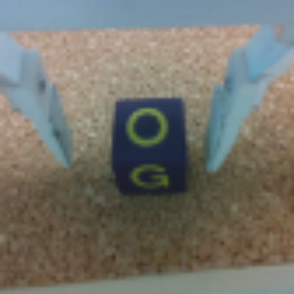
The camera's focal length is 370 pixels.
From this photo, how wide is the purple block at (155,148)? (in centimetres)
Looks like 3.2cm.
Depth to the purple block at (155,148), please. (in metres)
The purple block at (155,148) sits about 0.167m away.
